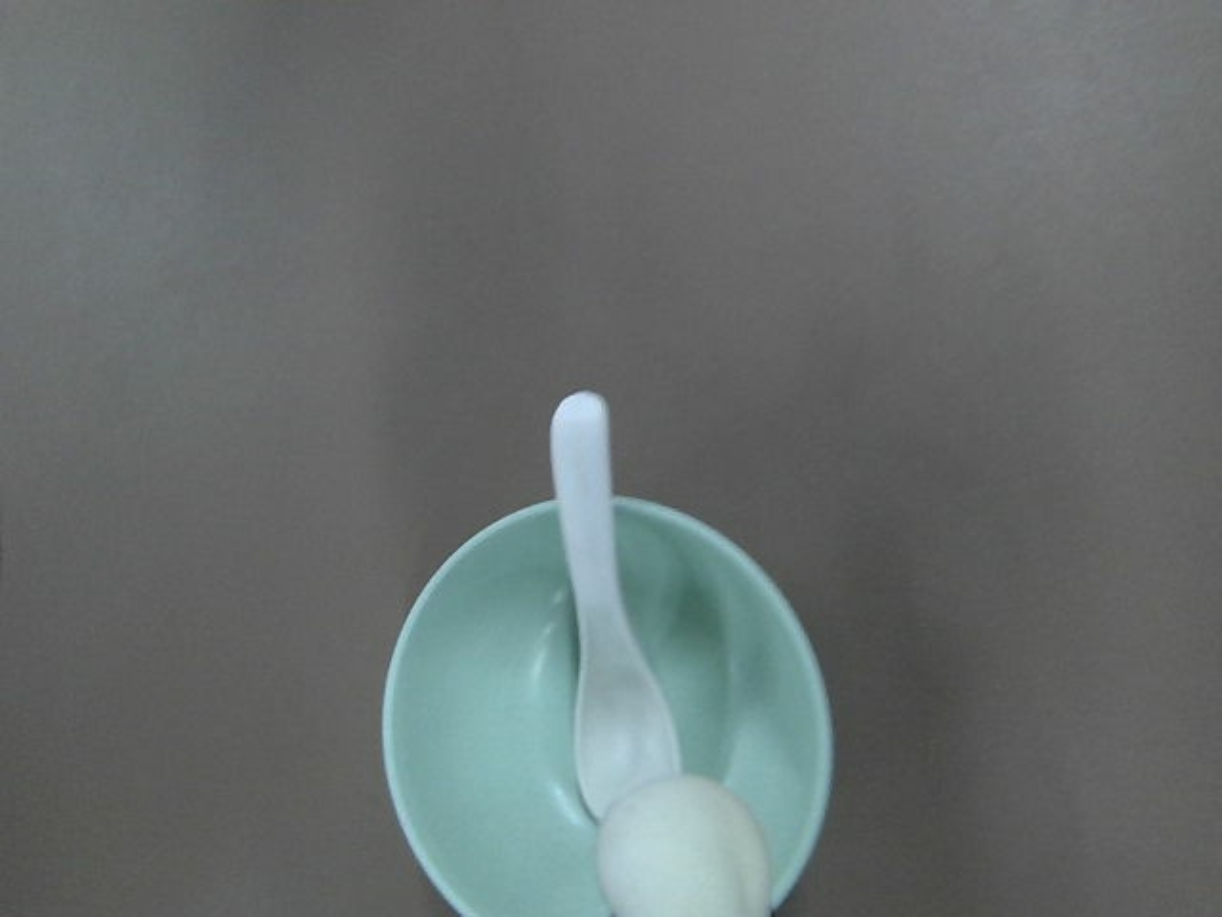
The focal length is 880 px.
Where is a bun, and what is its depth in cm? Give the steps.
Location: (682, 853)
Edges: (598, 846), (764, 846)
Size in pixels = 764 - 598 = 166 px
Physical size: about 3.3 cm
Depth = focal length * physical size / size in pixels = 880 * 3.3 / 166 = 17.5 cm
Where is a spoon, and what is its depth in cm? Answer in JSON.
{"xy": [608, 633], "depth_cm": 28.2}
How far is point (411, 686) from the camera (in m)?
0.283
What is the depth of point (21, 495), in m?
0.403
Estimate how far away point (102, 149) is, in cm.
42.3
